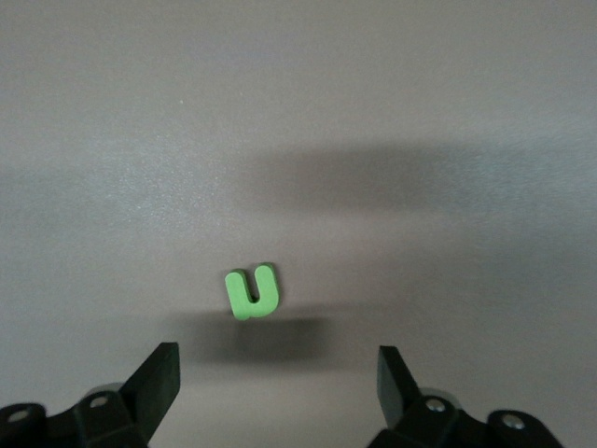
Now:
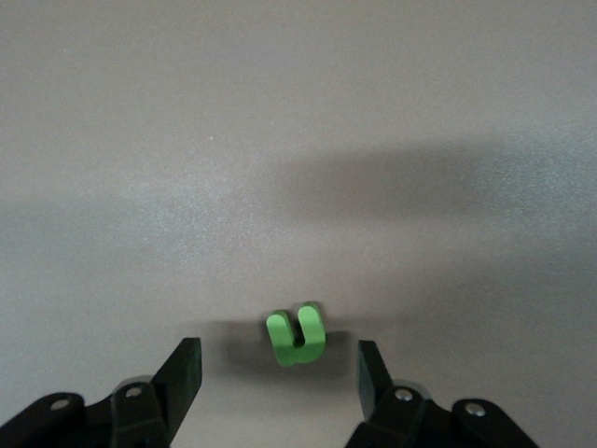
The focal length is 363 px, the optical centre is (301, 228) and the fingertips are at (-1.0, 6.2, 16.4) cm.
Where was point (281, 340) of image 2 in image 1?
[237, 294]
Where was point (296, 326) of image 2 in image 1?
[252, 283]
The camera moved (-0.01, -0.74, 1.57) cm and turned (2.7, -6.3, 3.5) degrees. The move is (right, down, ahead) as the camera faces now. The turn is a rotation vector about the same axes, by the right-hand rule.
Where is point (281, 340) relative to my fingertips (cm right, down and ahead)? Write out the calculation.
Match in image 1: (237, 294)
Lens distortion: small
Corrected for the turn = (237, 294) rotated by (-2.7, 6.3, -3.5) degrees = (282, 313)
Shift in y = 313 - 340 = -27 px
Pixels from centre = 313 - 228 = 85 px
Depth = (focal length × move down - pixels from centre × move ahead) / shift = (363 × (-0.74) - 85 × 1.57) / (-27) = (-268.62 - 133.45) / (-27) = -402.07 / (-27) = 14.9 cm
Right of the camera = (x - centre x) × depth / focal length = (281 - 301) × 14.9 / 363 = -0.8 cm
Down from the camera = (y - centre y) × depth / focal length = (340 - 228) × 14.9 / 363 = 4.6 cm
From the fingertips = (right, down, depth) - fingertips = (-0.8, 4.6, 14.9) - (-1.0, 6.2, 16.4) = (0.2, -1.6, -1.5) cm
Would the fingertips close on that exact spot? maybe
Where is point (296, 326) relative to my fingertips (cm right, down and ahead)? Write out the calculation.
Match in image 1: (252, 283)
Lens distortion: small
Corrected for the turn = (252, 283) rotated by (-2.7, 6.3, -3.5) degrees = (296, 302)
Shift in y = 302 - 326 = -24 px
Pixels from centre = 302 - 228 = 74 px
Depth = (focal length × move down - pixels from centre × move ahead) / shift = (363 × (-0.74) - 74 × 1.57) / (-24) = (-268.62 - 116.18) / (-24) = -384.8 / (-24) = 16.0 cm
Right of the camera = (x - centre x) × depth / focal length = (296 - 301) × 16.0 / 363 = -0.2 cm
Down from the camera = (y - centre y) × depth / focal length = (326 - 228) × 16.0 / 363 = 4.3 cm
From the fingertips = (right, down, depth) - fingertips = (-0.2, 4.3, 16.0) - (-1.0, 6.2, 16.4) = (0.8, -1.9, -0.4) cm
Would the fingertips close on that exact spot? no
